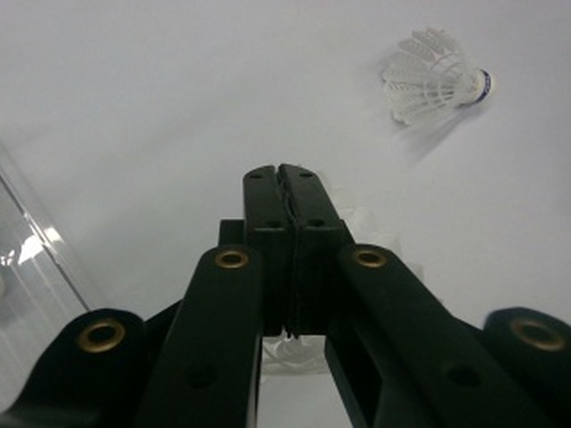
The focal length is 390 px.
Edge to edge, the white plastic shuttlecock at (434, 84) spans 59 mm.
